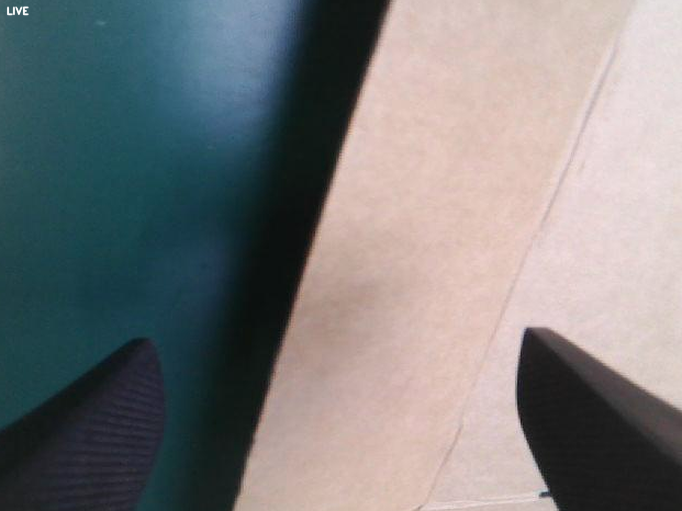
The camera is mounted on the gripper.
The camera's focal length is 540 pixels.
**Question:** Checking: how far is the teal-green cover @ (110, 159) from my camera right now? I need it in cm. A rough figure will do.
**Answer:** 14

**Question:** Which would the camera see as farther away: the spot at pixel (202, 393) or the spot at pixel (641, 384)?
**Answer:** spot at pixel (641, 384)

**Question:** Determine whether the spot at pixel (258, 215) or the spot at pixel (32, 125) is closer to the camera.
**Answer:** spot at pixel (32, 125)

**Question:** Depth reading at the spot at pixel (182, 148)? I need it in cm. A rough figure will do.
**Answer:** 14

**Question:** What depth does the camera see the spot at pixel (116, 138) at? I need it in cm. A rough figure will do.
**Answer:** 14

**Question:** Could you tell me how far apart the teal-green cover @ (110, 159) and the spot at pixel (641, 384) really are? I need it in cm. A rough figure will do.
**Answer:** 23

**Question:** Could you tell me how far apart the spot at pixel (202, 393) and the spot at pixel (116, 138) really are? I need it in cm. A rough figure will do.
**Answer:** 8

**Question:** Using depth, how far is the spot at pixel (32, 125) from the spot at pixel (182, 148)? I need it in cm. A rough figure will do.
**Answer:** 3

